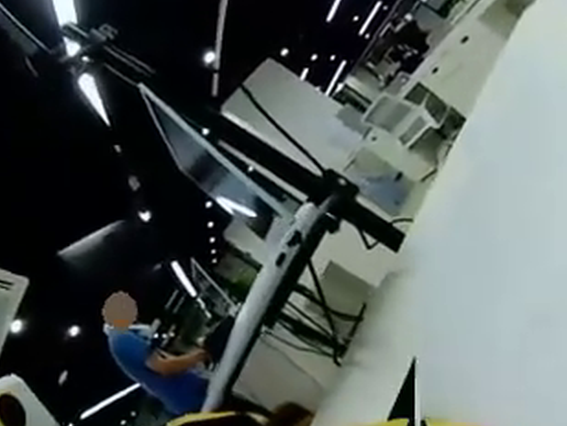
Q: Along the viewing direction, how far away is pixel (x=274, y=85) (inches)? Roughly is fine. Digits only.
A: 190
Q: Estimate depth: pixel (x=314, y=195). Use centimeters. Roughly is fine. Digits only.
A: 57
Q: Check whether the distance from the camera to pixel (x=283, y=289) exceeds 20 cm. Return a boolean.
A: True
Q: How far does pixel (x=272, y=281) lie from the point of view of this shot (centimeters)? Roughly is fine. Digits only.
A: 40
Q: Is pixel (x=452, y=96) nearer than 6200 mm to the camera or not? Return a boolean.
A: True
